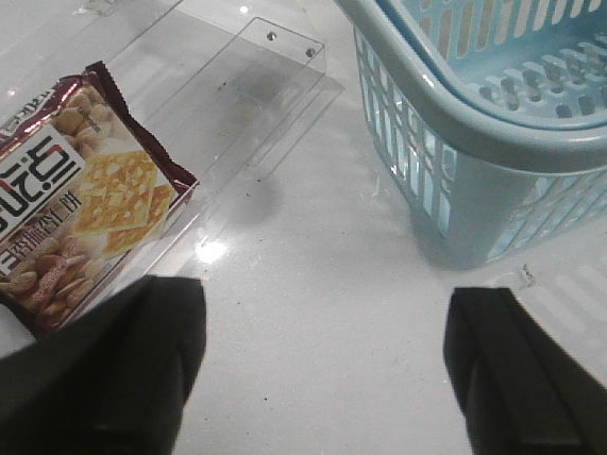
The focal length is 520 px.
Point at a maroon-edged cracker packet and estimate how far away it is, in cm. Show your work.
Position in the image: (86, 186)
Opposite edges: (0, 129), (122, 264)
Size in the image = sqrt((122 - 0)^2 + (264 - 129)^2) = 182 px
Actual size: about 11.4 cm
Depth = focal length * actual size / size in the image = 520 * 11.4 / 182 = 32.6 cm
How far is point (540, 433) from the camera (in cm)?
7.1
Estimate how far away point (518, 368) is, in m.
0.084
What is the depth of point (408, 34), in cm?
23.8
